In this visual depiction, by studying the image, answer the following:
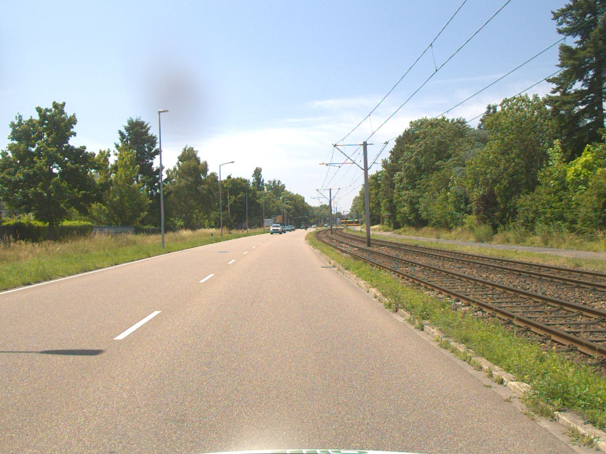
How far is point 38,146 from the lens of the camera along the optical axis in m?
41.5

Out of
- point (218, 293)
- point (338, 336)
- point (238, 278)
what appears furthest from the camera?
point (238, 278)

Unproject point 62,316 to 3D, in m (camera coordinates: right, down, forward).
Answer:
(-4.18, 1.49, 10.54)

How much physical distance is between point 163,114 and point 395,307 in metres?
31.0

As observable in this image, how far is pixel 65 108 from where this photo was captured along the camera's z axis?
1713 inches

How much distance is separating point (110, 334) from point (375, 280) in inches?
342

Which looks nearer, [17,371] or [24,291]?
[17,371]

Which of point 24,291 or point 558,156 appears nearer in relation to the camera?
point 24,291

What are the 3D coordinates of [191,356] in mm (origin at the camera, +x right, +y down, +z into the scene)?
(-1361, 1511, 7452)

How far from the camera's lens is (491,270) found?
20731 mm

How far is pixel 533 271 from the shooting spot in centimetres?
2053

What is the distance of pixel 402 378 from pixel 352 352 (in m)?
1.60

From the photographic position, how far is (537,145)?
49.8 m

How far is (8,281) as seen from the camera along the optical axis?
51.9ft

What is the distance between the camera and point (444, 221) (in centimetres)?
6500

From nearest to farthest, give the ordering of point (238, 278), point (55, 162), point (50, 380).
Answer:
point (50, 380) → point (238, 278) → point (55, 162)

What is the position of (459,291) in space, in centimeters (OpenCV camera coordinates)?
(387, 151, 1524)

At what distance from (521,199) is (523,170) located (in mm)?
9271

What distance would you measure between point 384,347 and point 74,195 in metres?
35.7

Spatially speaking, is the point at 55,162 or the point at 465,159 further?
the point at 465,159

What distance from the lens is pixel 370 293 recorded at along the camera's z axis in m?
15.1

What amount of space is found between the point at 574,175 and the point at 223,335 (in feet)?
110

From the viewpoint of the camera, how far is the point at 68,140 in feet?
140
